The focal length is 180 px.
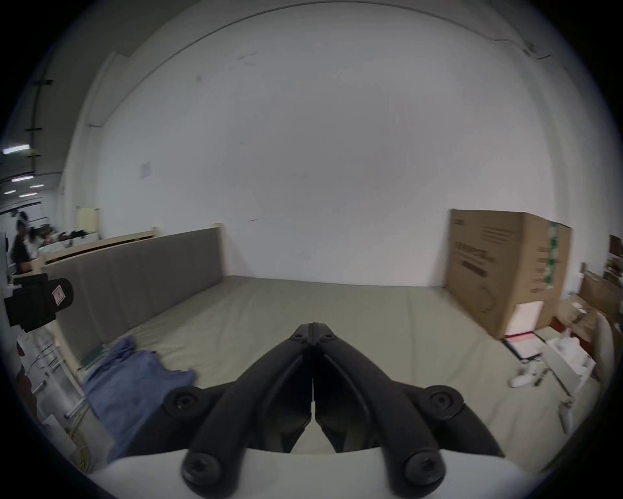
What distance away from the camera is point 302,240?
1128 millimetres

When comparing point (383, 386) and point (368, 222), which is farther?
point (368, 222)

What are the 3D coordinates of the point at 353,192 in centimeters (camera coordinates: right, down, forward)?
(24.3, -32.8, 101.2)

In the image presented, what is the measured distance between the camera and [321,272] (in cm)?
114.3

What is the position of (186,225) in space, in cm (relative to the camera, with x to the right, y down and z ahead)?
(-103.5, -20.4, 130.1)

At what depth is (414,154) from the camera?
888 millimetres

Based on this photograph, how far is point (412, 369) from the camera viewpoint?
1.354 feet

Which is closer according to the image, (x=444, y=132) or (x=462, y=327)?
(x=462, y=327)

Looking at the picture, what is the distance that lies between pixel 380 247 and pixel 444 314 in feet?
1.720

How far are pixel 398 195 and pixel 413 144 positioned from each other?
1.109 ft

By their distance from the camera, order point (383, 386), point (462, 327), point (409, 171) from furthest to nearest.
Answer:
point (409, 171), point (462, 327), point (383, 386)

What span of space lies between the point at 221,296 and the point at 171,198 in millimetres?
1103

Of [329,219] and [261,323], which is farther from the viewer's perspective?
[329,219]

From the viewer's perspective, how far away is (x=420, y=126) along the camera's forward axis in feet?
2.739

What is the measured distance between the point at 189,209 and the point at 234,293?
0.856m

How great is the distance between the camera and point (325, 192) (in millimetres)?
1043

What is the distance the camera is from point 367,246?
1055 mm

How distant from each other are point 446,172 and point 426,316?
0.849 m

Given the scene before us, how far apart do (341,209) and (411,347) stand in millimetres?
796

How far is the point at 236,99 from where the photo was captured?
1.012 m

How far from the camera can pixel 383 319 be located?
69.7 centimetres

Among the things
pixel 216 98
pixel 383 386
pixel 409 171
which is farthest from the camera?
pixel 216 98

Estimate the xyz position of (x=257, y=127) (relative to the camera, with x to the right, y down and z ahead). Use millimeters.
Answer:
(-365, -821, 1034)
